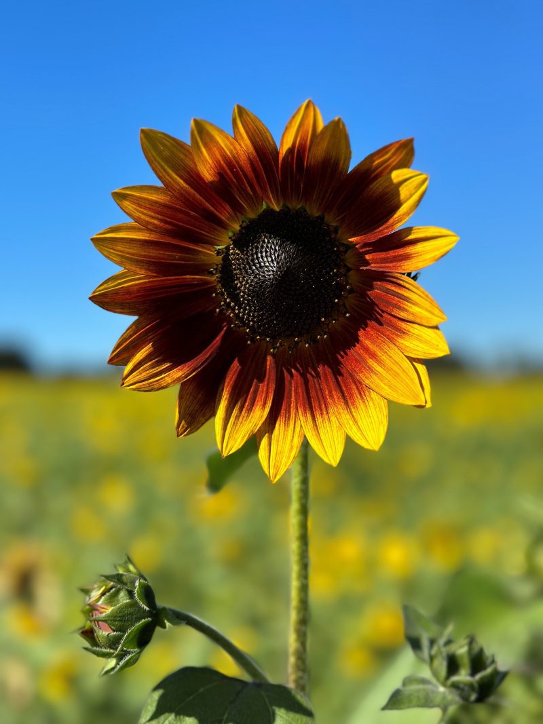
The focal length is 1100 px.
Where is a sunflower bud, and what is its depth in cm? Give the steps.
Position in the image: (120, 617)
Edge pixels: (110, 673), (127, 556)
Apparent size = √((127 - 110)² + (673 - 556)²) = 118 px
True size ≈ 4.2 cm
Depth = focal length · true size / apparent size = 1100 · 4.2 / 118 = 39.2 cm
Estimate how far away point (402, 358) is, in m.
0.416
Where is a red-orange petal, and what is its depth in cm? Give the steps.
Position in the image: (279, 427)
Edge pixels: (273, 482), (281, 352)
Apparent size = √((281 - 273)² + (482 - 352)²) = 130 px
True size ≈ 5.1 cm
Depth = focal length · true size / apparent size = 1100 · 5.1 / 130 = 43.2 cm
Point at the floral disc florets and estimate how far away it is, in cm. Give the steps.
Position in the image: (282, 276)
Edge pixels: (272, 341), (294, 211)
Apparent size = √((294 - 272)² + (341 - 211)²) = 132 px
True size ≈ 5.3 cm
Depth = focal length · true size / apparent size = 1100 · 5.3 / 132 = 44.2 cm
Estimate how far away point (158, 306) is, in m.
0.433
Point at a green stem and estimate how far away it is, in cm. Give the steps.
Position in the image: (299, 572)
Edge pixels: (296, 689), (303, 442)
Apparent size = √((303 - 296)² + (689 - 442)²) = 247 px
True size ≈ 9.3 cm
Depth = focal length · true size / apparent size = 1100 · 9.3 / 247 = 41.4 cm
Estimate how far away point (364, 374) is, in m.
0.427
